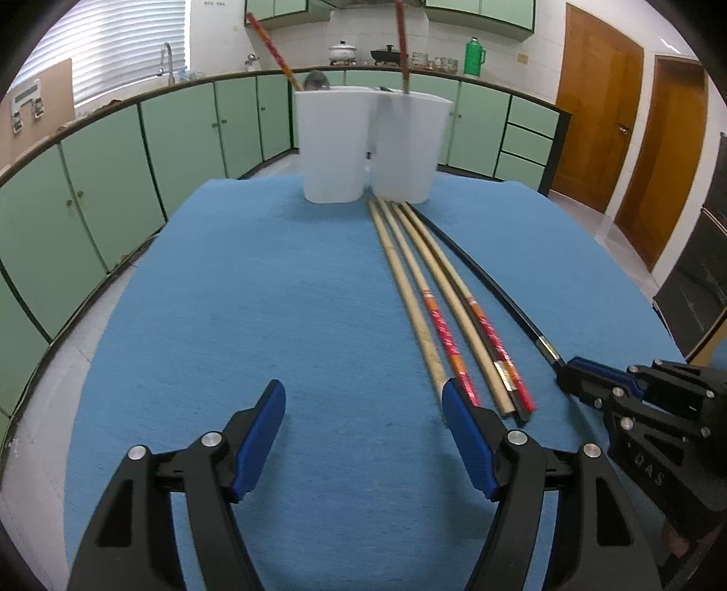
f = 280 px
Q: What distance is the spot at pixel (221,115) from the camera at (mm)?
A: It's about 1181 mm away.
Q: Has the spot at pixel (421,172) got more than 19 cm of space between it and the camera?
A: yep
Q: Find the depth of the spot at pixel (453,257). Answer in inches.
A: Roughly 9.0 in from the viewpoint.
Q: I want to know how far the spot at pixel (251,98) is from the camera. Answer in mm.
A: It's roughly 1363 mm from the lens.
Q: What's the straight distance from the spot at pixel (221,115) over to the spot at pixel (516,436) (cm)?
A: About 184.4 cm, straight-line.
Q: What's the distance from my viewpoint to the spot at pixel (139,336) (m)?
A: It's 0.154 m away.
